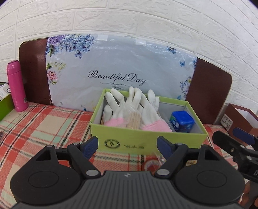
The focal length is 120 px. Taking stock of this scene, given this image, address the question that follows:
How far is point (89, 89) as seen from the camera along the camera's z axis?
36.7cm

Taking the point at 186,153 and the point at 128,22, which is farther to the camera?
the point at 128,22

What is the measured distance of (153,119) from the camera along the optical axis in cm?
29.7

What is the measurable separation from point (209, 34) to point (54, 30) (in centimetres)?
52.0

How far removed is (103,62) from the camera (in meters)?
0.321

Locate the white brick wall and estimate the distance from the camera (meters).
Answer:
[145, 24], 0.281 meters

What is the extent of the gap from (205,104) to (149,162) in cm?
31.8

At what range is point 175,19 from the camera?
0.868 ft

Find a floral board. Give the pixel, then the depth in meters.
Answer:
[121, 70], 0.335 meters

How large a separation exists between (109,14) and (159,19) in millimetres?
145

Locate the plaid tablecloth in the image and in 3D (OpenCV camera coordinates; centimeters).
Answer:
(40, 125), at (-26.8, 5.2, 29.6)

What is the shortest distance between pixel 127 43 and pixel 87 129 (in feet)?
0.873

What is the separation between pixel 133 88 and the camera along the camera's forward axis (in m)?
0.349

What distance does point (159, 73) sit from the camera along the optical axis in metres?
0.337

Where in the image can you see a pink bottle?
(16, 86)

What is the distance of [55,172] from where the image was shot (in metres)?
0.053

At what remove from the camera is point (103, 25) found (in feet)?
0.926

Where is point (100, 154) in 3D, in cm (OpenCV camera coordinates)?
(-6.5, 10.9, 26.4)

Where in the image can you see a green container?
(5, 106)

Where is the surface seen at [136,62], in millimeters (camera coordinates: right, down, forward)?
(27, -131, 321)

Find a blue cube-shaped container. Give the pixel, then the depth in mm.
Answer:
[182, 121], 292 mm

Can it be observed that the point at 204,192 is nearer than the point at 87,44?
Yes

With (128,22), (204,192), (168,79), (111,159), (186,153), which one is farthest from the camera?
(168,79)
